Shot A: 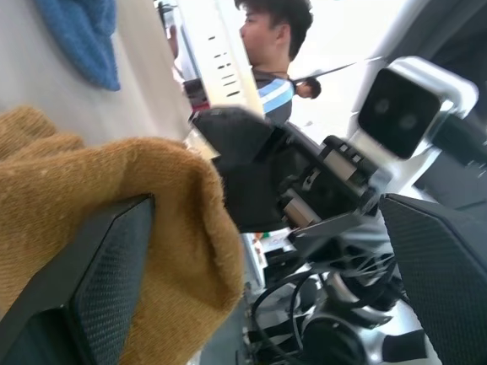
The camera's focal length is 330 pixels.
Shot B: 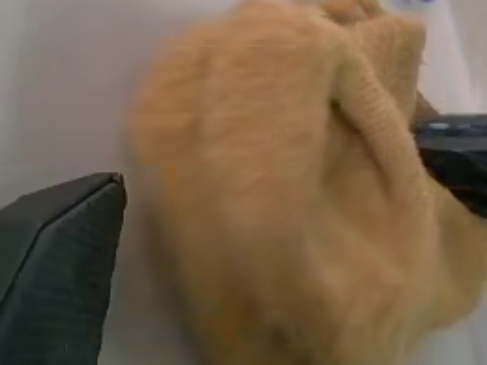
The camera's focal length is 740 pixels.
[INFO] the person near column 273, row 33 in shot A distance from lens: 93.5 cm
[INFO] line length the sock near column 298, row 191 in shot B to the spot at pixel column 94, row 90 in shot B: 3.3 cm
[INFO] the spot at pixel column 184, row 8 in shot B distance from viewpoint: 14.0 cm
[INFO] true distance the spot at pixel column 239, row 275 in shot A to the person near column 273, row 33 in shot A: 94.2 cm
